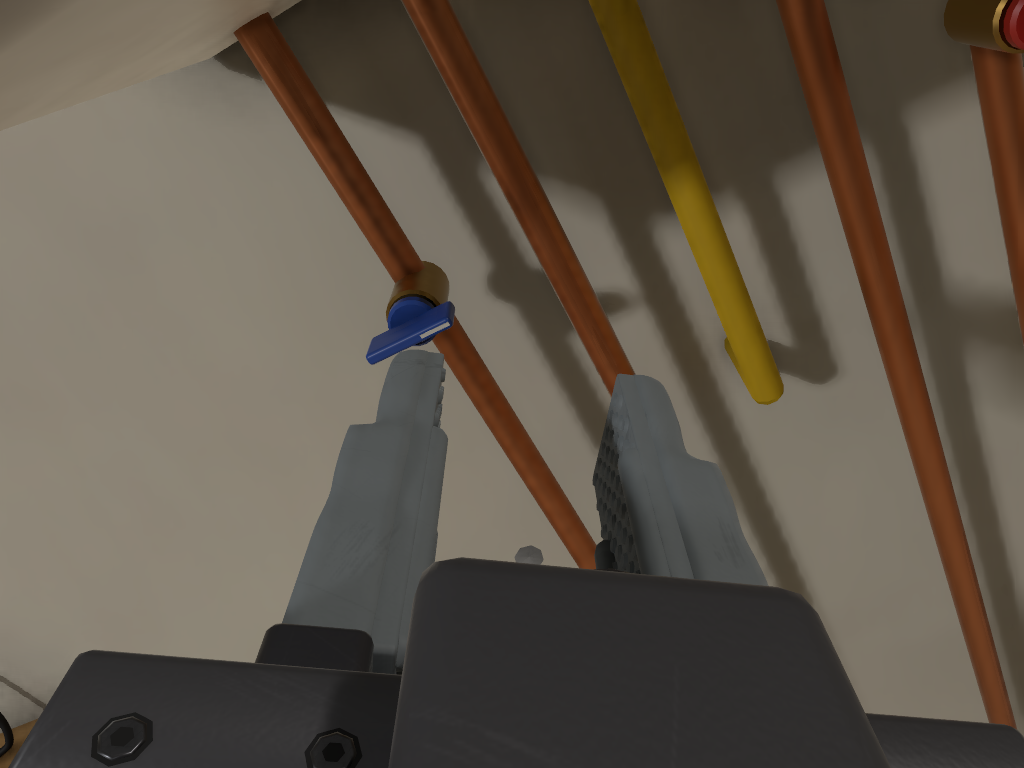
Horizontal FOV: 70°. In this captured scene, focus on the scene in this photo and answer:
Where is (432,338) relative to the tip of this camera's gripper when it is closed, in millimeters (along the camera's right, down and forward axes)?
(-40, -29, 186)

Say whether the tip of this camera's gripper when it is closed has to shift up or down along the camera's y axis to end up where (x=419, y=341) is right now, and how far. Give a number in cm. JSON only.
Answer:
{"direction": "up", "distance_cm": 2.6}

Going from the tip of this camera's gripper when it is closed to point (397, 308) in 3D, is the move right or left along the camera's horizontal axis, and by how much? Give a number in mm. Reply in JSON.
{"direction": "left", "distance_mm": 55}

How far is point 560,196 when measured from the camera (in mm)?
408

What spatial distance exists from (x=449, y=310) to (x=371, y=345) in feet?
0.134

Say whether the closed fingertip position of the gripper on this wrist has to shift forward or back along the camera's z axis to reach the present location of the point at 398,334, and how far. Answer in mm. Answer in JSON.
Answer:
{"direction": "forward", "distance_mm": 171}

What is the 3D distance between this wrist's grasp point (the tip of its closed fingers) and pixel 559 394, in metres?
0.317

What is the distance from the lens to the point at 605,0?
0.977 ft

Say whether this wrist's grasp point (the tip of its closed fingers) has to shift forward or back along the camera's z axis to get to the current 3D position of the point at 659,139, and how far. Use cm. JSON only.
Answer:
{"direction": "forward", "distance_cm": 16.9}

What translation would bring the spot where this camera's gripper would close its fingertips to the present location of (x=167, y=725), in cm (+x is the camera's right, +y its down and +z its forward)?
(-3.2, 2.2, -9.5)

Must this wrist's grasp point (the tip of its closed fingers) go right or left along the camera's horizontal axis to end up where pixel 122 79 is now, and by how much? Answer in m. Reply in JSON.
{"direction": "left", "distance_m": 0.136}

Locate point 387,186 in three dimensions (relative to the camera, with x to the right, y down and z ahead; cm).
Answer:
(-6.9, -11.0, 40.4)

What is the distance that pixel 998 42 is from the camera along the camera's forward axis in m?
0.288

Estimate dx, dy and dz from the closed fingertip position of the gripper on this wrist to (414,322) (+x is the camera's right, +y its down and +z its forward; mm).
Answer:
(-47, -35, 174)

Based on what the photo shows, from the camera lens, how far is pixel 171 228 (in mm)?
416

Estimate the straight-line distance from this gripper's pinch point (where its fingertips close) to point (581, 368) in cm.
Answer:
30.9

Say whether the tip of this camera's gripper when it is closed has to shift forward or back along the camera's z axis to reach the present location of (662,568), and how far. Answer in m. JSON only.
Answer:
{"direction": "back", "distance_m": 0.054}

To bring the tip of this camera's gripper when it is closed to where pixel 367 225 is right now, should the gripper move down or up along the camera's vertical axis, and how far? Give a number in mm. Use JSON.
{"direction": "up", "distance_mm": 83}

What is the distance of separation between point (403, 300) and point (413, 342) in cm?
2.4
